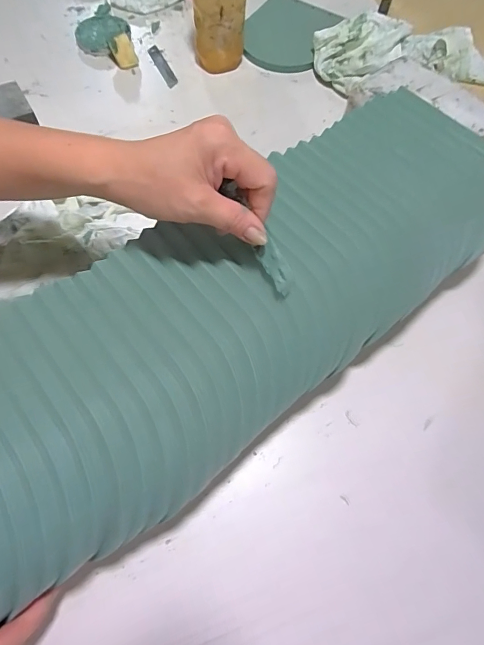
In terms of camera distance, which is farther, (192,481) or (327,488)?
(327,488)

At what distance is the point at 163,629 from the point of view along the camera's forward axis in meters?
0.332

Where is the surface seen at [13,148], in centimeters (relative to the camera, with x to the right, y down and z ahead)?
(-14.9, -11.4, 24.4)

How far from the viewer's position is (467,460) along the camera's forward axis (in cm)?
39.5

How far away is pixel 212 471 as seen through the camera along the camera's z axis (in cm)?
30.0

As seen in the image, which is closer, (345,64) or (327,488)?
(327,488)

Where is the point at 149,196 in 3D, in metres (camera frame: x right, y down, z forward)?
(-0.061, -0.083, 0.252)

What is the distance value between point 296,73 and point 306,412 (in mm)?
500

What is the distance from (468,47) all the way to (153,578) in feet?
2.556

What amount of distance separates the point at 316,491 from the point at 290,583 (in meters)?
0.070

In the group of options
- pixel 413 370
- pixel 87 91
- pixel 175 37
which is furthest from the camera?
pixel 175 37

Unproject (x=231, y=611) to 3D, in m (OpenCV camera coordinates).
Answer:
(-0.009, 0.218, 0.339)

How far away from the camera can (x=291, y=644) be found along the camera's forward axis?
33.6 centimetres

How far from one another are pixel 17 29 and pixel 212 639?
2.740 ft

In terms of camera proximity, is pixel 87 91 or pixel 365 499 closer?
pixel 365 499

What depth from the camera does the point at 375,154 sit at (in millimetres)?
371

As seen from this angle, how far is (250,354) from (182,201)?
4.85 inches

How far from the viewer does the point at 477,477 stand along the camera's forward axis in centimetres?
38.9

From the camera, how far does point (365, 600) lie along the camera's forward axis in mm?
348

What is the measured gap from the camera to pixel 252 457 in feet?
1.240

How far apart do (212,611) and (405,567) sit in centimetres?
15.8

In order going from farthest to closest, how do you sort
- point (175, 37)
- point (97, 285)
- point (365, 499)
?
1. point (175, 37)
2. point (365, 499)
3. point (97, 285)

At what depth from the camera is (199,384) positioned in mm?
299
